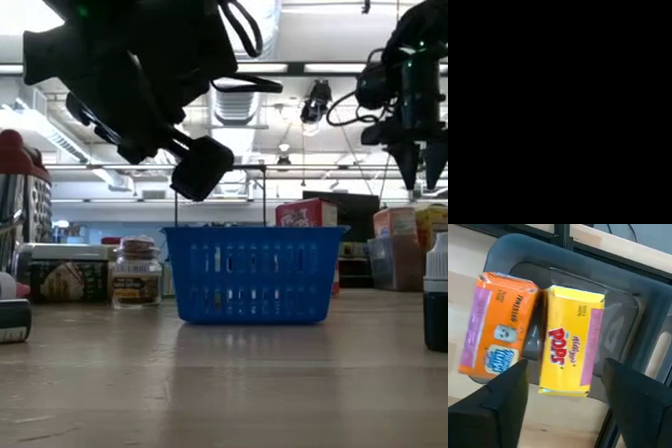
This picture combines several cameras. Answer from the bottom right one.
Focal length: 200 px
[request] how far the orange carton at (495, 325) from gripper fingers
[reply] 58 mm
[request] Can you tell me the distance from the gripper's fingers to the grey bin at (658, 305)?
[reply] 201 mm
